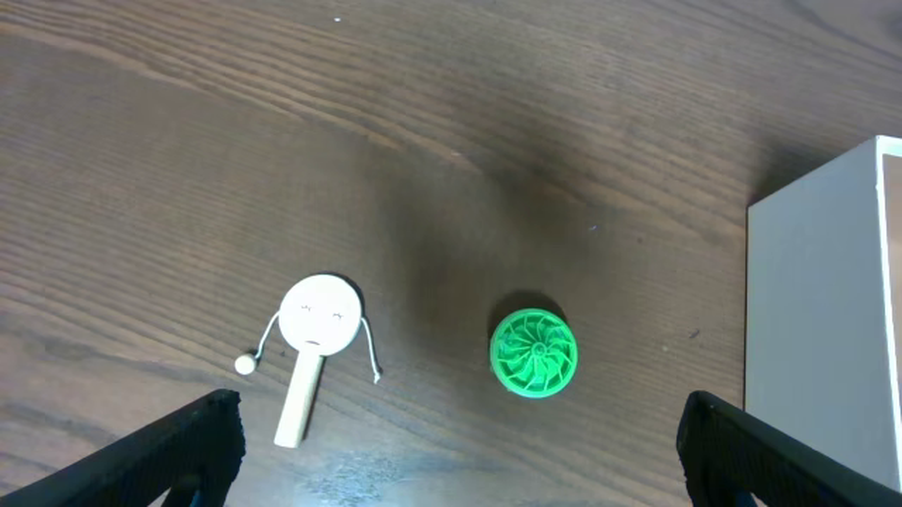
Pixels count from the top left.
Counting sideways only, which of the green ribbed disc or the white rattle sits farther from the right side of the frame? the white rattle
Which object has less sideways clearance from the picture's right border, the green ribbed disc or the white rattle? the green ribbed disc
